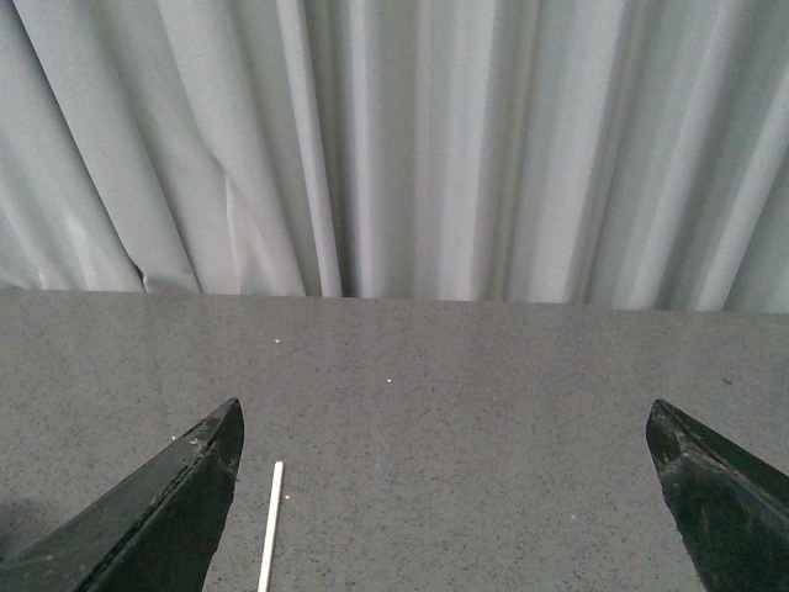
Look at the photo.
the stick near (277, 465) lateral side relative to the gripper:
Left.
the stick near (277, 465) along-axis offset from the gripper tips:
235 mm.
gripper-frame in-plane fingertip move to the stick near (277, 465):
115 mm to the left; 282 mm down.
